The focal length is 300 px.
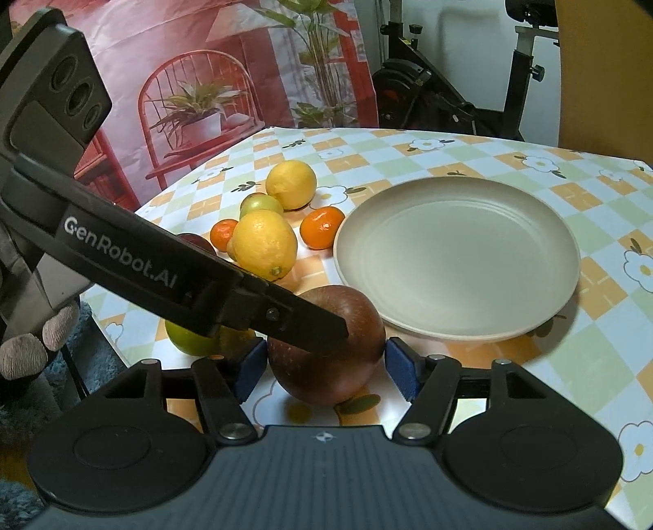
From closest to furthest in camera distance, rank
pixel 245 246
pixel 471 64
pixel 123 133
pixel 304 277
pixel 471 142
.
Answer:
pixel 245 246 → pixel 304 277 → pixel 471 142 → pixel 123 133 → pixel 471 64

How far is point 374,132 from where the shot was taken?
1.672ft

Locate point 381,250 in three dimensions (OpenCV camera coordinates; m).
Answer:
(0.047, -0.015, 0.249)

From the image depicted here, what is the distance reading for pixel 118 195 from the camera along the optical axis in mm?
835

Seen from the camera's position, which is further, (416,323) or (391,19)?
(391,19)

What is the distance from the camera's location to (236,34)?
0.76 metres

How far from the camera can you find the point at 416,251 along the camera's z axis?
0.24m

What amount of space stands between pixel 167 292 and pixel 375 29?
5.556ft

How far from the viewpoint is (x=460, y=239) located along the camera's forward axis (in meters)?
0.24

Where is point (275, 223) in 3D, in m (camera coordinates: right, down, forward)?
(-0.039, -0.036, 0.238)

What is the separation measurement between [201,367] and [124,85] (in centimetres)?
102.4

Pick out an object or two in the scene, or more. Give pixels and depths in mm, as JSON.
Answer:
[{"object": "exercise bike", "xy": [428, 94], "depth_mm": 997}, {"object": "red apple", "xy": [327, 367], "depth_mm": 120}, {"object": "bare beige plate", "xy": [457, 252], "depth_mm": 226}]

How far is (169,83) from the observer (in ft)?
2.46

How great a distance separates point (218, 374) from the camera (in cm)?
8.3

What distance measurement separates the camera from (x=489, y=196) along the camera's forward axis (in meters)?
0.26

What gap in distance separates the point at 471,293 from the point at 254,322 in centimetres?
16.2

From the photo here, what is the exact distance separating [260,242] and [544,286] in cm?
21.1

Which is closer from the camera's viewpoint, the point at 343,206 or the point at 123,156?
the point at 343,206
